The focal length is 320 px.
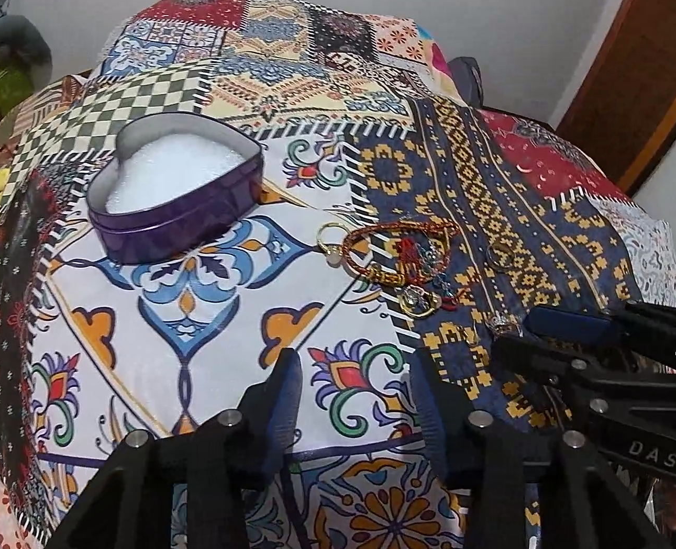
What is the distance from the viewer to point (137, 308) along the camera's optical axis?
0.125 m

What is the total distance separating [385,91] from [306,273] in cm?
21.1

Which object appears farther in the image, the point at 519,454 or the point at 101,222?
the point at 101,222

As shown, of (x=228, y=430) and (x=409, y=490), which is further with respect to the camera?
(x=409, y=490)

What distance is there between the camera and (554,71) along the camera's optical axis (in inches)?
53.21

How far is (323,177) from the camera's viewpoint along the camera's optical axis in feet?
0.697

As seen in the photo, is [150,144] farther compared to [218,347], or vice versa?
[150,144]

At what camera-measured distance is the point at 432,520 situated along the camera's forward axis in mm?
90

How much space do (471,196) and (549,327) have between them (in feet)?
0.408

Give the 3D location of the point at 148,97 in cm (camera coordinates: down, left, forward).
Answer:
(-15.1, 16.4, 21.0)

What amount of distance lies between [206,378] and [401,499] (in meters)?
0.089

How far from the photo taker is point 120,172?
0.496ft

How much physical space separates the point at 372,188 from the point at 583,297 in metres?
0.158

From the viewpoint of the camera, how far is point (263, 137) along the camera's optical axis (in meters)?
0.215

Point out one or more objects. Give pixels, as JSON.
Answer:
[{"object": "purple heart tin", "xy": [177, 196]}]

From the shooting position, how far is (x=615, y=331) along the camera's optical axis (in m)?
0.122

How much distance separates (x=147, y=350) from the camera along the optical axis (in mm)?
115

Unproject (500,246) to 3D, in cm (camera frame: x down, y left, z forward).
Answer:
(-2.0, -11.3, 20.4)
